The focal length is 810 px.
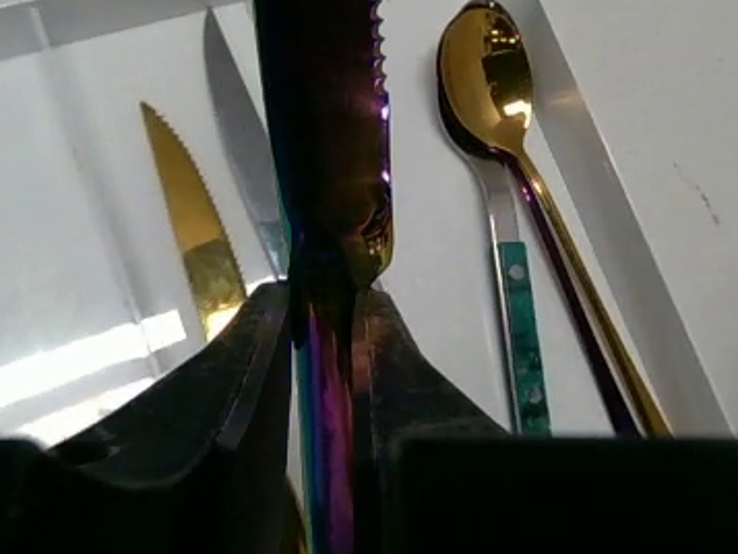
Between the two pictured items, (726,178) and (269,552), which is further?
(726,178)

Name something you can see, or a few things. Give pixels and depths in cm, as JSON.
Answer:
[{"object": "iridescent purple knife", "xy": [313, 23], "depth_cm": 11.7}]

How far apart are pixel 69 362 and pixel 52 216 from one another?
52mm

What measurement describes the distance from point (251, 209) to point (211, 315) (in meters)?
0.042

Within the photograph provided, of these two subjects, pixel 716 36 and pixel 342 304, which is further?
pixel 716 36

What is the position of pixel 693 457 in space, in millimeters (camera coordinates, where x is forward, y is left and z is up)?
(35, -14, -8)

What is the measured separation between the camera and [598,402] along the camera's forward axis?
324 millimetres

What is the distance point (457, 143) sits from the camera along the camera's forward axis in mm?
322

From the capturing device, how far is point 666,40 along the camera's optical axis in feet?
1.205

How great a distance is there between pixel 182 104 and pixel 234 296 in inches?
2.99

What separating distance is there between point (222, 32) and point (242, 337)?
22.4cm

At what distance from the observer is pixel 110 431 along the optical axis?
84 mm

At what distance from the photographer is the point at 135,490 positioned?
0.147 feet

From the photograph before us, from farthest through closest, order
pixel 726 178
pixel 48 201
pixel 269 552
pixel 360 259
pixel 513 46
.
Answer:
pixel 726 178, pixel 513 46, pixel 48 201, pixel 360 259, pixel 269 552

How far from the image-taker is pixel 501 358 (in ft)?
1.040

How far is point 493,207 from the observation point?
1.049 ft

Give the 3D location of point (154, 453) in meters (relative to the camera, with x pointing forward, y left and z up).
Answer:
(0.075, 0.020, -0.016)

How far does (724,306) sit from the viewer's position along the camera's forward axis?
350mm
